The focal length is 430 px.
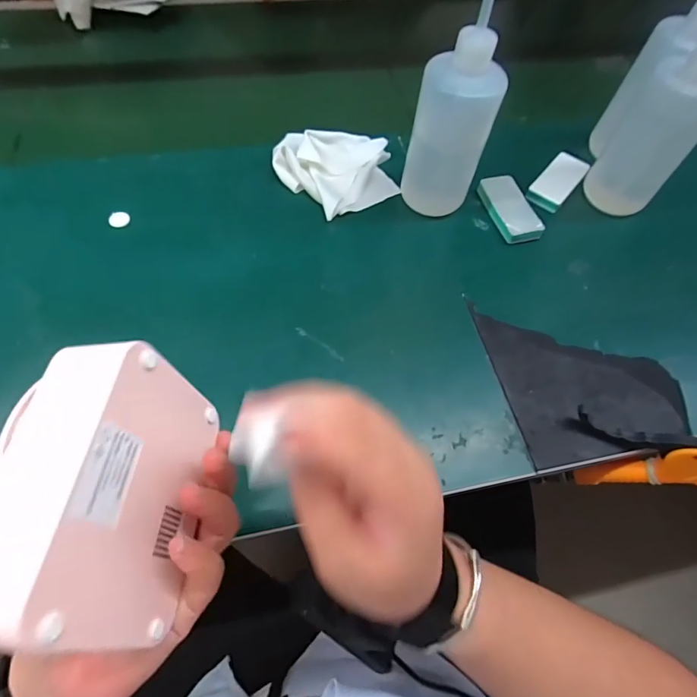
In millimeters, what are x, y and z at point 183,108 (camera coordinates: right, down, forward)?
(-318, -461, 835)

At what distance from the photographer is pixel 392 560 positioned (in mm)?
196

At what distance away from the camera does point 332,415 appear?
19.1 cm

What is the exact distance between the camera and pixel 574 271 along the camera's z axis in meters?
0.474

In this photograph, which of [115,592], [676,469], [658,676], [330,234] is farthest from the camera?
[330,234]

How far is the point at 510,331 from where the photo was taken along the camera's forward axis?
418 millimetres

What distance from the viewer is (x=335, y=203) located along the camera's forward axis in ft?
1.562

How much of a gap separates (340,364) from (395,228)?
187 mm

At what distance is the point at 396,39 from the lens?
29.99 inches

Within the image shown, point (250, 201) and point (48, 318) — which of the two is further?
point (250, 201)

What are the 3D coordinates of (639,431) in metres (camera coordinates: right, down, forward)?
(0.247, 0.071, 0.369)

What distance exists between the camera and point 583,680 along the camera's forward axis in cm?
25.2

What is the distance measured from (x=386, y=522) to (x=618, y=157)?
501 mm

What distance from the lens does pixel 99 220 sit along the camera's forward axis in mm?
463

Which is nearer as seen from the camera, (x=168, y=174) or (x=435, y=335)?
(x=435, y=335)

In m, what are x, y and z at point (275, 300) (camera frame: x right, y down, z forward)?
(-0.072, -0.048, 0.431)

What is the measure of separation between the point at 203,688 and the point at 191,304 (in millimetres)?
339

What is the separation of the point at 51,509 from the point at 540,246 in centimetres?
49.1

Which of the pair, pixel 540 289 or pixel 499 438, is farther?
pixel 540 289

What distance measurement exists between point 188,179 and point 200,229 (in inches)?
3.27

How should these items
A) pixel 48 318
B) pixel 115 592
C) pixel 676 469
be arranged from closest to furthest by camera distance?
pixel 115 592, pixel 676 469, pixel 48 318

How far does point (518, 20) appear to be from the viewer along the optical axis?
1021 millimetres

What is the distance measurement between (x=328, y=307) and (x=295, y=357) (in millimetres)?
61
